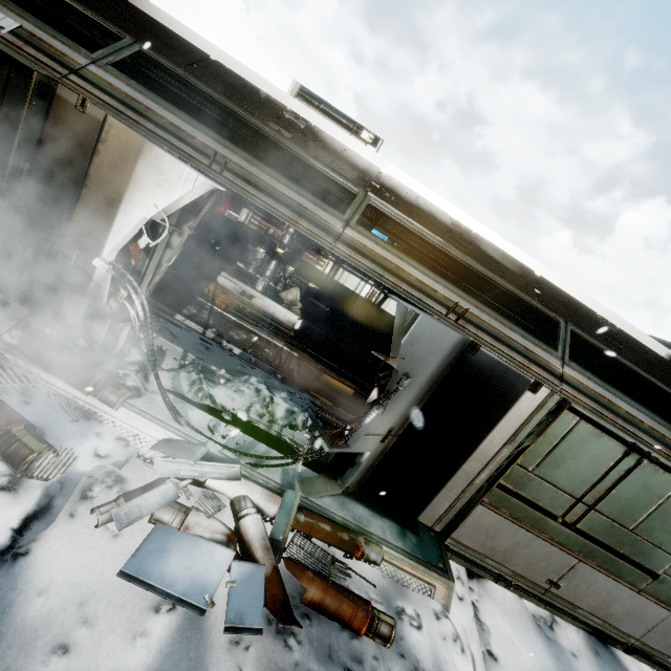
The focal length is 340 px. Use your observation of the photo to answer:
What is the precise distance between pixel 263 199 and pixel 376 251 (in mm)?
1554

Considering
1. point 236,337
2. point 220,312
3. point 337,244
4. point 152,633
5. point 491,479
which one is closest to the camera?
point 152,633

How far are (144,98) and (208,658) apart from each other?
581 centimetres

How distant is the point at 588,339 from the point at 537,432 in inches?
72.3

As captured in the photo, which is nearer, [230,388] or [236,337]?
[230,388]

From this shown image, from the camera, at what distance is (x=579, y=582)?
5.03 meters

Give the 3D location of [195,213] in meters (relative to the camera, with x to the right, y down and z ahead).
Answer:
(-1.73, -1.51, 4.16)

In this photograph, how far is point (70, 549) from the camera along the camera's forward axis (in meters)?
2.82

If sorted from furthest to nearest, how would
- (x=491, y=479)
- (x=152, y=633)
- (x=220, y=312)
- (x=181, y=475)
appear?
(x=220, y=312) > (x=491, y=479) > (x=181, y=475) > (x=152, y=633)

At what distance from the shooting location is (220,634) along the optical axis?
9.33 ft

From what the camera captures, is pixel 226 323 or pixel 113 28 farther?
pixel 226 323

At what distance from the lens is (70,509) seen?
3033 mm

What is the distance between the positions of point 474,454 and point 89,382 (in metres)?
4.93

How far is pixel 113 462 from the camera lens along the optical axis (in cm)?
355

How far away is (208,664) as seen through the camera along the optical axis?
2645mm

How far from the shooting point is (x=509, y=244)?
265 inches

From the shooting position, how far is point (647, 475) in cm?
448

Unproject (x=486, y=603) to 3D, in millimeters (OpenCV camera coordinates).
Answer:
(2136, 3777, 4730)

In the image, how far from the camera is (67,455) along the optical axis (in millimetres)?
3324

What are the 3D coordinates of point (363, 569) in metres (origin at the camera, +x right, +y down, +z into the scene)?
(0.34, 2.83, 4.05)

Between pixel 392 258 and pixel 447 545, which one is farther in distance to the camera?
pixel 447 545

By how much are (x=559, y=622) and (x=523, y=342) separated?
14.6 ft

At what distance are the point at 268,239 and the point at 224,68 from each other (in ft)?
16.4
